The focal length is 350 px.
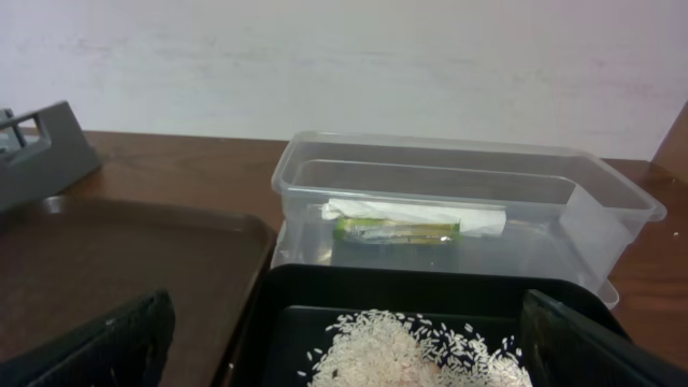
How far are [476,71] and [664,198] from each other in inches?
13.18

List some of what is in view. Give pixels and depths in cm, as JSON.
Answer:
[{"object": "black tray", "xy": [281, 312], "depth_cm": 29.8}, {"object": "tub", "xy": [452, 215], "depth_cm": 36.5}]

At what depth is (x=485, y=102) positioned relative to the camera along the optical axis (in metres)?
0.581

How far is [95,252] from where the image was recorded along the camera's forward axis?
0.348 meters

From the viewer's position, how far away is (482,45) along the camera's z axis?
536mm

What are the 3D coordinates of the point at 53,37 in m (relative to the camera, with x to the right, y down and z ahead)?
(-0.451, -0.243, 0.542)

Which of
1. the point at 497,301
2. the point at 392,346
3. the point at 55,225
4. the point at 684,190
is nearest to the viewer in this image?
the point at 392,346

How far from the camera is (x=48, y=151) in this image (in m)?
0.427

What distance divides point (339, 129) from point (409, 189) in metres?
0.247

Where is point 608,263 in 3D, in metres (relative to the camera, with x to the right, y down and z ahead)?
(0.242, 0.065, 0.312)

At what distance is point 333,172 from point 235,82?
28.9 centimetres

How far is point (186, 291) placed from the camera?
310 millimetres

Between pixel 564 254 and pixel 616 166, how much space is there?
353 millimetres

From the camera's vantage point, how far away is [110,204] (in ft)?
1.315

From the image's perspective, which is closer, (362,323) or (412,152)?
(362,323)

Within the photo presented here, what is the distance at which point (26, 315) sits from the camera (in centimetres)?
28.0

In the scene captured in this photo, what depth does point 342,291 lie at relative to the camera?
0.300 metres

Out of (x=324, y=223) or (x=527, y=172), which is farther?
(x=527, y=172)
